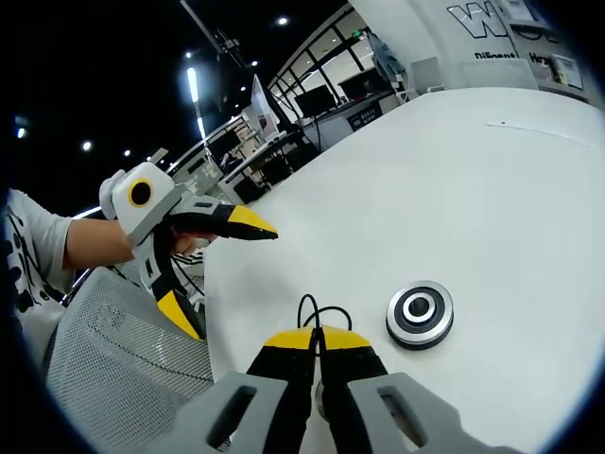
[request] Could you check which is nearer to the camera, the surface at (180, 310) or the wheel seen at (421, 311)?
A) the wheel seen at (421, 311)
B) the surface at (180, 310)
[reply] A) the wheel seen at (421, 311)
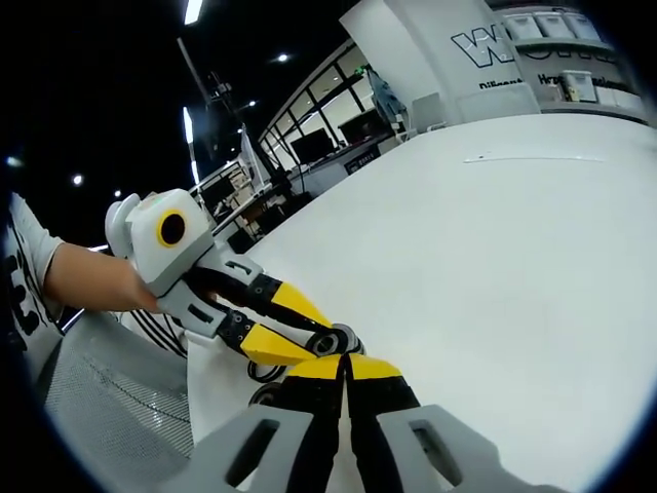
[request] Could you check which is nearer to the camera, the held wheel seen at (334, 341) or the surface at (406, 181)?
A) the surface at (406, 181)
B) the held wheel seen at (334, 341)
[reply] B) the held wheel seen at (334, 341)
